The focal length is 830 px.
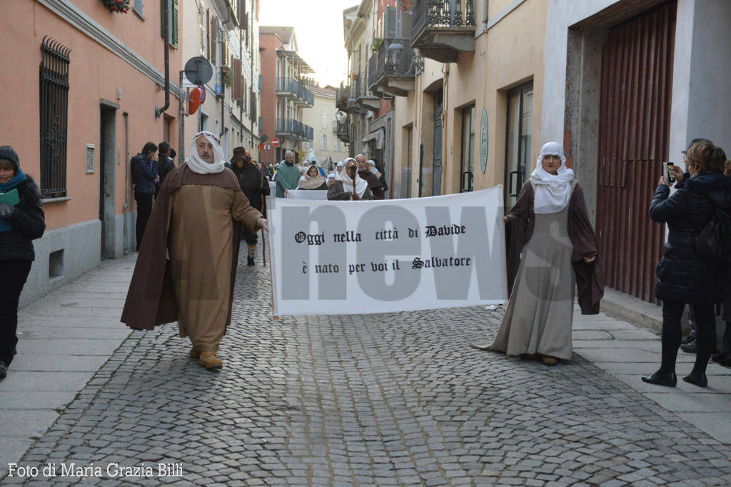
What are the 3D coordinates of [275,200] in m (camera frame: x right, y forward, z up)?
(-0.72, 6.61, 0.35)

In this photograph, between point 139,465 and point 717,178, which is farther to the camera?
point 717,178

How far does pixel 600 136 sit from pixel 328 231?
5249 mm

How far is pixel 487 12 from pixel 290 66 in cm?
6147

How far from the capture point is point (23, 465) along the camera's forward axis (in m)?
4.22

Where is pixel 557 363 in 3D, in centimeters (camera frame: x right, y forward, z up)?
(156, 674, -98)

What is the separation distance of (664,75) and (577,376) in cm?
409

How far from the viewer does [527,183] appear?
7.06m

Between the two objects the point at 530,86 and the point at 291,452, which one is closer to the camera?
the point at 291,452

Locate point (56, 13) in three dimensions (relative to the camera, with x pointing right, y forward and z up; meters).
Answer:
(-3.86, 10.31, 2.86)

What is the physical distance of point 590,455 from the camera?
4.54 meters

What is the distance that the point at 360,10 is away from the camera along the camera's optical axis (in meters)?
40.5

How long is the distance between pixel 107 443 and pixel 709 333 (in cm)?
426

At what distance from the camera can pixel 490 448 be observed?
4750 mm

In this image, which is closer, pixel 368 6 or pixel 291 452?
pixel 291 452

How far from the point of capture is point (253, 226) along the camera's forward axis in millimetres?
6637

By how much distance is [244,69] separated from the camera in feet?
137

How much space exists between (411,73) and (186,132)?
689 centimetres

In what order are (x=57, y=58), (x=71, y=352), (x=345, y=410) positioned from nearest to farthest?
(x=345, y=410), (x=71, y=352), (x=57, y=58)

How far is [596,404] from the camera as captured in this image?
217 inches

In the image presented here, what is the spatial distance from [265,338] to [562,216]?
2971 millimetres

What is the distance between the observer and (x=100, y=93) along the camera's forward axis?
12844 mm

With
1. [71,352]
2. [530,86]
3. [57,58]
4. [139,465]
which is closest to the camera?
[139,465]
